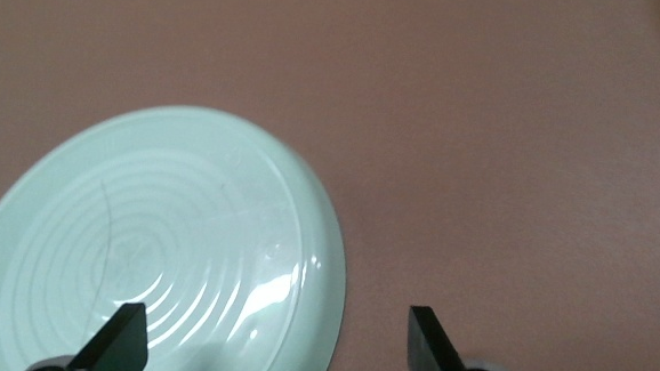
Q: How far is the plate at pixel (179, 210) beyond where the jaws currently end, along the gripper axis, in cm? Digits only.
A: 3.7
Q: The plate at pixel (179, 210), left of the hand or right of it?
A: left
